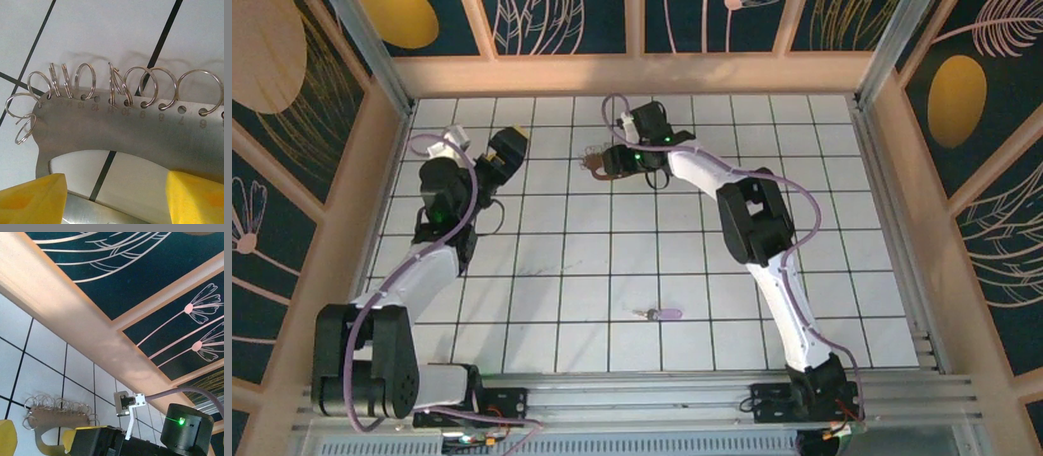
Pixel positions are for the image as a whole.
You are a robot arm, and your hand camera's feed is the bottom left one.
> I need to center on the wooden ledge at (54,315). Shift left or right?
left
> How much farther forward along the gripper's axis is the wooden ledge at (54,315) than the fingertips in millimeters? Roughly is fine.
400
